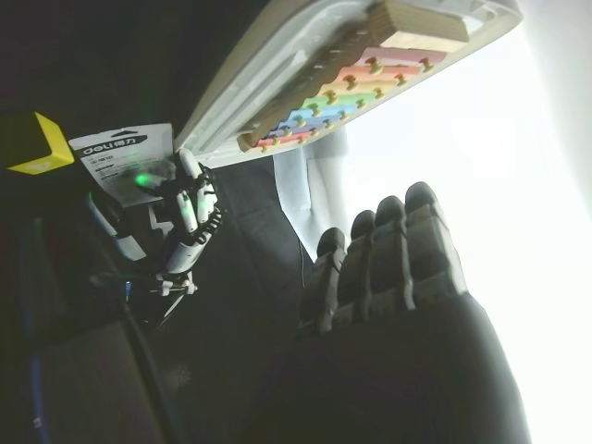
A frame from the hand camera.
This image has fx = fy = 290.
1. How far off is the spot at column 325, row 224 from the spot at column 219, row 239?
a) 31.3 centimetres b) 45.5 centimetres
a
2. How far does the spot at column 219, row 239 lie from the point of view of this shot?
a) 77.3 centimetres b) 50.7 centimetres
a
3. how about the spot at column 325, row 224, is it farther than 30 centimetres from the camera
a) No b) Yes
b
